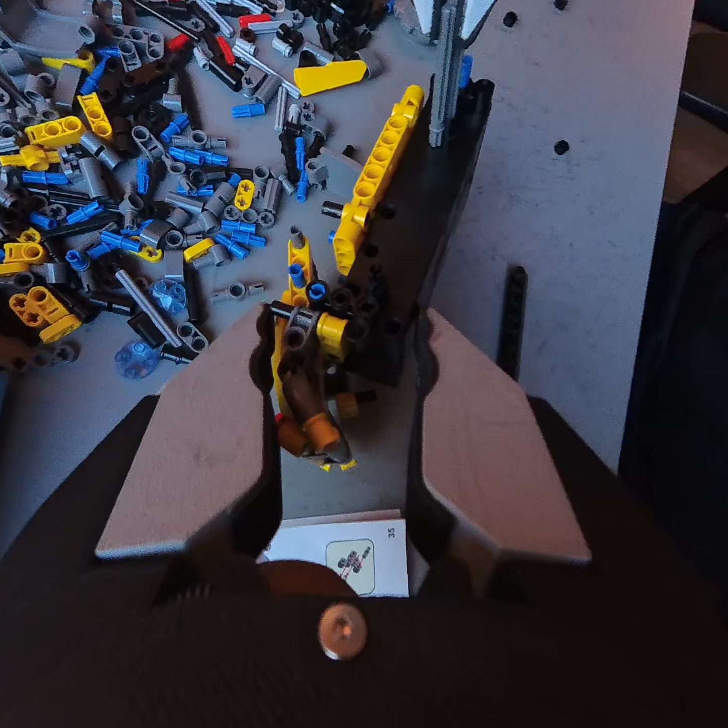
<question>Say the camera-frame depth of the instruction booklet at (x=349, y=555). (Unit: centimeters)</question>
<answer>18 cm.</answer>
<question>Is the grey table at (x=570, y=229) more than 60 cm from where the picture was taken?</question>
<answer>no</answer>
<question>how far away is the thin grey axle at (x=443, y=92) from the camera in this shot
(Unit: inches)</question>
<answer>Its depth is about 5 in.</answer>
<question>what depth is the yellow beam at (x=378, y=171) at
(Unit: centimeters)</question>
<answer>14 cm.</answer>
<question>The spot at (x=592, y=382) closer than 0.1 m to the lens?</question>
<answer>no</answer>
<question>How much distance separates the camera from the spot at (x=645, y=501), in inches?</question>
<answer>Depth: 12 in.</answer>
